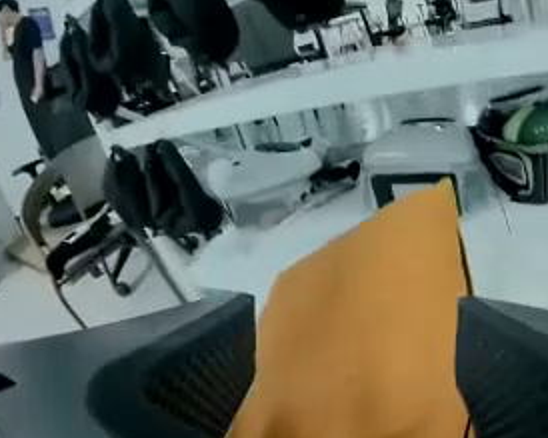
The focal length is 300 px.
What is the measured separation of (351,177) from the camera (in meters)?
1.082

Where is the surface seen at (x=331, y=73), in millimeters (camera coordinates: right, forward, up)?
(84, 436, 229)

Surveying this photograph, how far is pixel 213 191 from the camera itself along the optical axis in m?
1.049

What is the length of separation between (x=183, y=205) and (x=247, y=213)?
1.061ft

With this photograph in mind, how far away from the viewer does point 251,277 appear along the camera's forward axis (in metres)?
0.889

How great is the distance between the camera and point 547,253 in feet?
1.617

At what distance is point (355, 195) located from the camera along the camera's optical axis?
1014mm

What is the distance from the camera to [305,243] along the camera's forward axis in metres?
0.908

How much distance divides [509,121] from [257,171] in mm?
776

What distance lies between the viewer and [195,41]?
1.516ft

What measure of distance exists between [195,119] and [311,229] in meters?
0.495

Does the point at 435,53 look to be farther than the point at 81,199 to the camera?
No

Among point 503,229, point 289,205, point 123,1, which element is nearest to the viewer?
point 123,1

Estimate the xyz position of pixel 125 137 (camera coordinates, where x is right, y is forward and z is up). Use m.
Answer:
(-0.397, 0.772, 0.198)

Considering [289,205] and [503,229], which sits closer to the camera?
[503,229]

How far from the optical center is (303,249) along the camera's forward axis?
2.918 ft

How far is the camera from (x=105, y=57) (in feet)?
1.838

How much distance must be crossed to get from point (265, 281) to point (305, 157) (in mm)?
471

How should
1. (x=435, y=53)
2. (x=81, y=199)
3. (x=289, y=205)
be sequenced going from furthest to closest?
(x=81, y=199)
(x=289, y=205)
(x=435, y=53)

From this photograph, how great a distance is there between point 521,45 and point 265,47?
157.6cm

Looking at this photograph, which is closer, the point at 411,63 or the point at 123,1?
the point at 411,63

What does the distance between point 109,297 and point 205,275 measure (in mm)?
795

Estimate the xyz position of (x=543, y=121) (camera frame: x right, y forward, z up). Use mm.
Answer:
(618, 500, 204)
